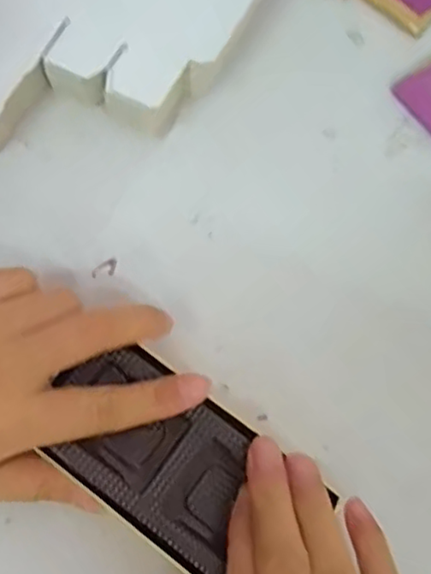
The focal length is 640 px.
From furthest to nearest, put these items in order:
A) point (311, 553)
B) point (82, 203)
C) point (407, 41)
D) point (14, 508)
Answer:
point (407, 41), point (82, 203), point (14, 508), point (311, 553)

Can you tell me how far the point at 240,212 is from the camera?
0.302 m

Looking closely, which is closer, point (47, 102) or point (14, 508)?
point (14, 508)

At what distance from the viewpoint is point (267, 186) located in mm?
306

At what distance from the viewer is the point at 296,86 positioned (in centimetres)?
31.5

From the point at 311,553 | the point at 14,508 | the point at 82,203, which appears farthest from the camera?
the point at 82,203

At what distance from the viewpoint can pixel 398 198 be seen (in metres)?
0.310

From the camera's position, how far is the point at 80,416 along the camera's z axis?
231 mm

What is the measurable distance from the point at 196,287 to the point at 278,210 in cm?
5.4

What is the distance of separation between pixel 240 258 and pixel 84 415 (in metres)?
0.108

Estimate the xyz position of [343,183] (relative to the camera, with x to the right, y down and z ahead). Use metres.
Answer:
(0.060, -0.049, 0.310)

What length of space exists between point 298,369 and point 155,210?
97mm

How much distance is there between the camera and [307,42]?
321 millimetres

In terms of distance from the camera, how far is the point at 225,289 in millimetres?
294

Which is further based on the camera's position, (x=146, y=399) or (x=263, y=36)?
(x=263, y=36)

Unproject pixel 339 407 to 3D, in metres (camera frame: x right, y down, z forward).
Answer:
(0.054, 0.053, 0.282)

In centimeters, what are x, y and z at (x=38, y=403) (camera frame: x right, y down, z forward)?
(-6.4, 4.2, 22.6)

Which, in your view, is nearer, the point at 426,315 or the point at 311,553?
the point at 311,553

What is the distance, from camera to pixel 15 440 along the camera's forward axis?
0.226 m

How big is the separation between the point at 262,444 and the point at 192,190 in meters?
0.124

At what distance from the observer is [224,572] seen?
0.231 meters

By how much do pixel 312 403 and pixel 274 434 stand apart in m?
0.022

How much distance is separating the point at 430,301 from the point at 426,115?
91 mm
